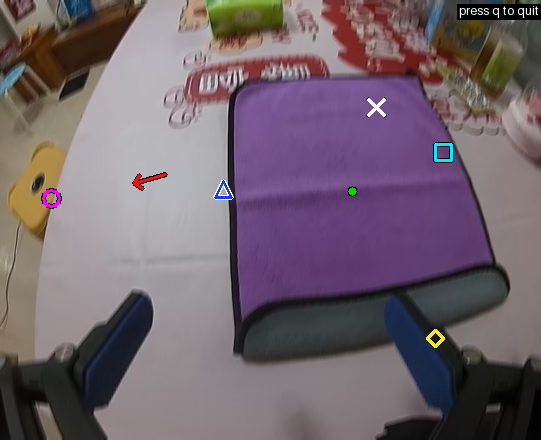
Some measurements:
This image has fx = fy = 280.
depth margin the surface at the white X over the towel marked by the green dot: 4.6 centimetres
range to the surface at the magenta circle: 66.1 centimetres
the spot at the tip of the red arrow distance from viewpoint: 30.4 centimetres
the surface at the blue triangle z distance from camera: 29.4 centimetres
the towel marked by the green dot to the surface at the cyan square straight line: 14.9 centimetres
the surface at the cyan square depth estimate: 30.0 centimetres
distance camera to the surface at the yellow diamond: 7.4 centimetres
